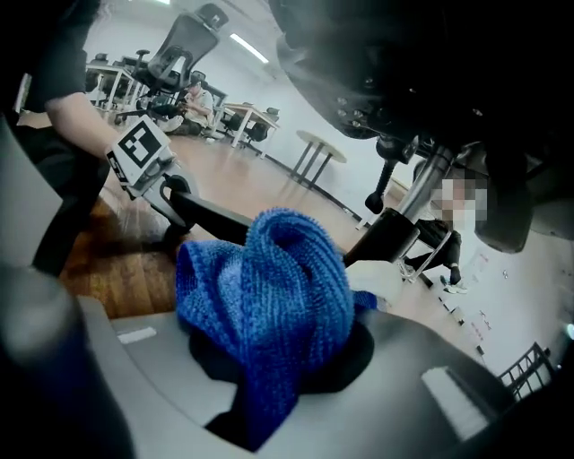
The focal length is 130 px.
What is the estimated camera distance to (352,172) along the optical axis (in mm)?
2235

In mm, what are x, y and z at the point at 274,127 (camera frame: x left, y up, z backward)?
(197, 2132, -2552)

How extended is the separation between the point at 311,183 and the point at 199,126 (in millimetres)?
2094

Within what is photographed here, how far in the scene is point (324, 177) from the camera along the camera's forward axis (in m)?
2.491

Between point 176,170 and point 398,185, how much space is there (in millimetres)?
1874

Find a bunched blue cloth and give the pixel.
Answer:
(268, 288)

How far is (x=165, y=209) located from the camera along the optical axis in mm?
191

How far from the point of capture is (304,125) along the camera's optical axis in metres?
2.494

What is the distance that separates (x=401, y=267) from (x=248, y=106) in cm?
308.3

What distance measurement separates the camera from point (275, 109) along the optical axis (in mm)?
2691

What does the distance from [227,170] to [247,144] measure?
2611 millimetres

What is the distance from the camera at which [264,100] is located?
2812 millimetres

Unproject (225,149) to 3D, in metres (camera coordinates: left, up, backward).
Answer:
(0.786, 1.040, -1.604)

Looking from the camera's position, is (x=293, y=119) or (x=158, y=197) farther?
(x=293, y=119)

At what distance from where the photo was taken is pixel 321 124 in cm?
233.5

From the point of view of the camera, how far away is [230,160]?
1158 mm

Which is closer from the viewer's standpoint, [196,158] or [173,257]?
[173,257]

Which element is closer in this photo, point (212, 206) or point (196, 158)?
point (212, 206)
